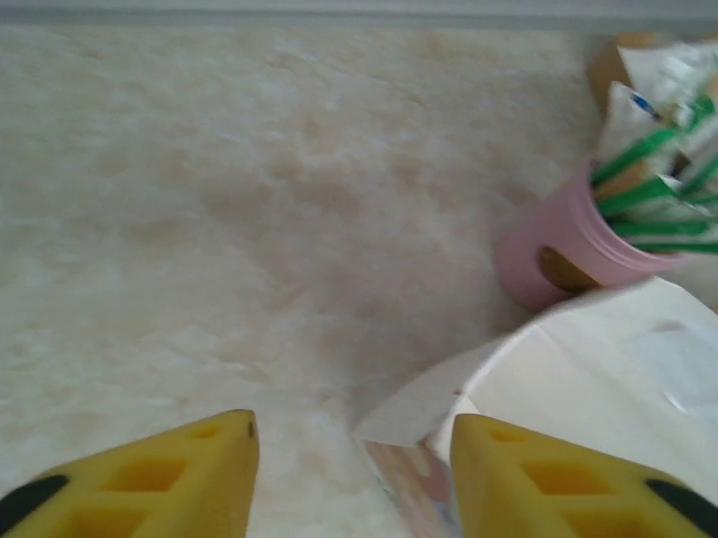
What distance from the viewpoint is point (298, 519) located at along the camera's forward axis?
0.359 metres

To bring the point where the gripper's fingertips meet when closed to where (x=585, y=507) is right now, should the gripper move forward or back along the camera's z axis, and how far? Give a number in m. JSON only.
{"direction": "back", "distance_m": 0.035}

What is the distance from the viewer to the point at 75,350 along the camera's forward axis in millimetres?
381

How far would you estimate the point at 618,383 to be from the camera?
0.232m

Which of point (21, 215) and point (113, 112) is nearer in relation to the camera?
point (21, 215)

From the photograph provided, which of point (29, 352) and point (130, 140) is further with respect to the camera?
point (130, 140)

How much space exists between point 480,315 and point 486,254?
0.067 metres

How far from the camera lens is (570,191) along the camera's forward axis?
337 millimetres

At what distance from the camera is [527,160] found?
514mm

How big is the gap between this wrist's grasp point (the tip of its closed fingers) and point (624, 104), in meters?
0.280

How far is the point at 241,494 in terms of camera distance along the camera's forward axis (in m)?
0.083

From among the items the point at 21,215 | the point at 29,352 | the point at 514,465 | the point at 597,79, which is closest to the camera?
the point at 514,465

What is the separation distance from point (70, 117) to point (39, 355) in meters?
0.250

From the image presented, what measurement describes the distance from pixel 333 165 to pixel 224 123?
127 millimetres

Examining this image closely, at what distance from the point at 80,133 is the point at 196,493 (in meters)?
0.501

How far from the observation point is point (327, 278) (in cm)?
43.3

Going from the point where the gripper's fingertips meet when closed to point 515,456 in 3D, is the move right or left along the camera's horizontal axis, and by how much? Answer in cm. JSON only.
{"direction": "right", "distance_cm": 2.6}

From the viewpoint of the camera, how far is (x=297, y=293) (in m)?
0.424

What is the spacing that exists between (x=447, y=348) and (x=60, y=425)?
343mm

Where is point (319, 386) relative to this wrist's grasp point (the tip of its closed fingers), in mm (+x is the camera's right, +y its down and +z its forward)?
(-30, 68, 304)

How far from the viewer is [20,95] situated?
459 millimetres

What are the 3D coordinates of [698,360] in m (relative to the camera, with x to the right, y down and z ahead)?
(0.148, 0.037, 0.186)

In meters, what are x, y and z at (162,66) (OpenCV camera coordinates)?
(-0.214, -0.233, 0.494)

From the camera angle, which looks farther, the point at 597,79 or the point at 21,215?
the point at 597,79

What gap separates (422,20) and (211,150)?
13.23 inches

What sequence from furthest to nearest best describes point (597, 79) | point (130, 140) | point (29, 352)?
point (597, 79)
point (130, 140)
point (29, 352)

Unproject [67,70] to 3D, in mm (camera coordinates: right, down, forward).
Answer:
(-310, -222, 477)
